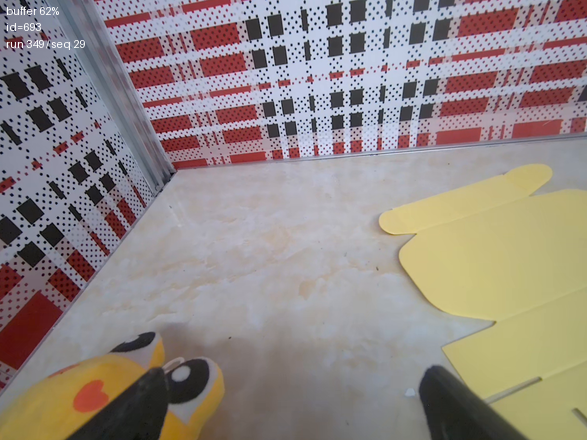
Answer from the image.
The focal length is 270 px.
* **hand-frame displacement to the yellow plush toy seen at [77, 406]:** 101mm to the left / 35mm down / 16mm forward.
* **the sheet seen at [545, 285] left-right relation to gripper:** Right.
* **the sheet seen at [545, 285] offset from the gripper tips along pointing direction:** 114mm.
